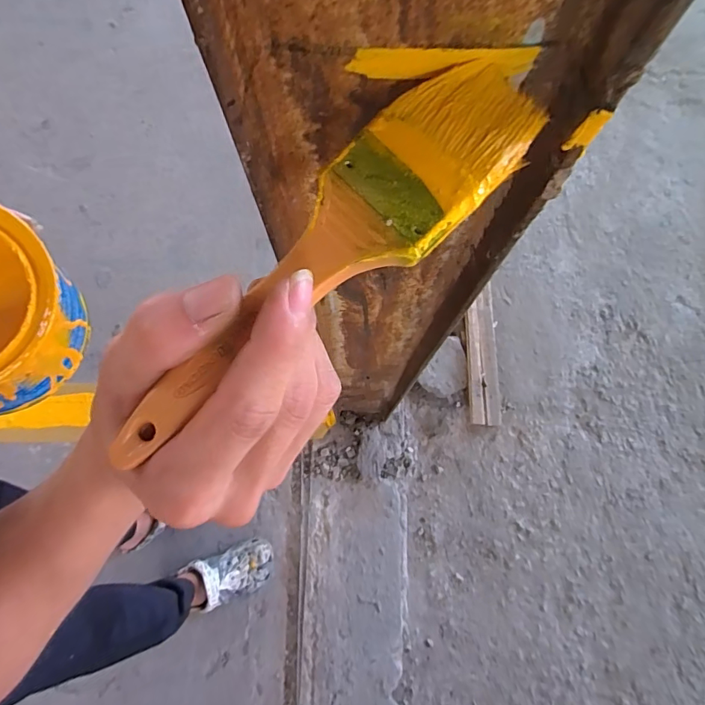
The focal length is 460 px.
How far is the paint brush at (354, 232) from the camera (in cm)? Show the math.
Edge pixels: (396, 51), (130, 470)
Actual span across the line of sight ~ 16.8 cm
Span in pixels = sqrt((396 - 130)**2 + (470 - 51)**2) = 496 px
Depth = focal length * actual span / span in pixels = 460 * 16.8 / 496 = 15.6 cm
